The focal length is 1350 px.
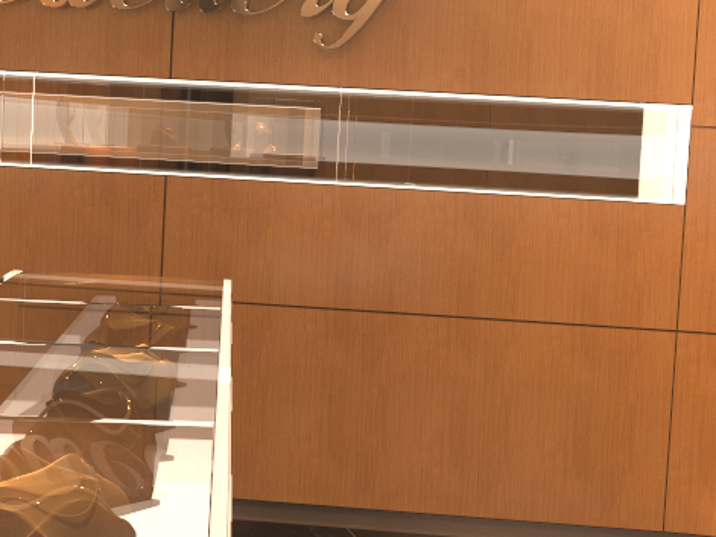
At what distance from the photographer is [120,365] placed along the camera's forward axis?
7.49 feet

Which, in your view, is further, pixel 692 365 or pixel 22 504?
pixel 692 365

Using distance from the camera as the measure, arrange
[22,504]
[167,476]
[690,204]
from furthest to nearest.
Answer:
[690,204], [167,476], [22,504]

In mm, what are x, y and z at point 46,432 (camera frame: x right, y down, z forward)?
(-403, 212, 1753)

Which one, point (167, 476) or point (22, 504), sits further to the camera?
point (167, 476)

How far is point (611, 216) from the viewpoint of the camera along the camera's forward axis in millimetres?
5481

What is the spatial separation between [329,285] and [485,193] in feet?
2.46

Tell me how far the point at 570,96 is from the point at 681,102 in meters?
0.44

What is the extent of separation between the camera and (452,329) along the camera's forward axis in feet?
18.3

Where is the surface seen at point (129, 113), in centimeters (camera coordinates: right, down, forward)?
(-95, -65, 563)

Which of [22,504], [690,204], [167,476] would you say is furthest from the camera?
[690,204]

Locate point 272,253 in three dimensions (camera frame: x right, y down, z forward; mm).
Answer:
(-355, -64, 5625)

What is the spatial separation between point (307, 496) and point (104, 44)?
2.08 metres

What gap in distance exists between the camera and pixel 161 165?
5639 millimetres

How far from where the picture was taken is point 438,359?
5.60 meters

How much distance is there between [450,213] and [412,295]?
375 mm

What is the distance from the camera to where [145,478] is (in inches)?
61.0

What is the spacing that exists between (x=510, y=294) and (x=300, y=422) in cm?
103

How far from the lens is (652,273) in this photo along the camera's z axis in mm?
5487

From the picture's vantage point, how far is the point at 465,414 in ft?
18.4

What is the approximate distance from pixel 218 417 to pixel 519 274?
12.3 feet

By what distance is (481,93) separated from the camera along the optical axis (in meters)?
5.49

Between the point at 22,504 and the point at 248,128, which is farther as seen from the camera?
the point at 248,128
